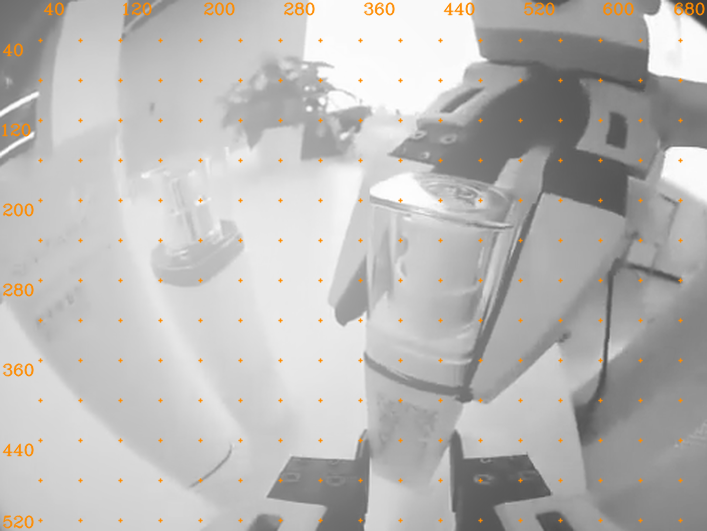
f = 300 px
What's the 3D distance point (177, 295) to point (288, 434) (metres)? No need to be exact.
0.12 m
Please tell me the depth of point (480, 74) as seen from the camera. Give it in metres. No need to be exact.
0.10 m
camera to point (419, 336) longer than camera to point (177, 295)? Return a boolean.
false
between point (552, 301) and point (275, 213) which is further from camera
point (275, 213)
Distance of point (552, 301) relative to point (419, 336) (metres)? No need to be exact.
0.03 m
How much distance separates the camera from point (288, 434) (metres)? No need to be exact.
0.17 m
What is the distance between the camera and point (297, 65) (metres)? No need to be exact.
0.75 m
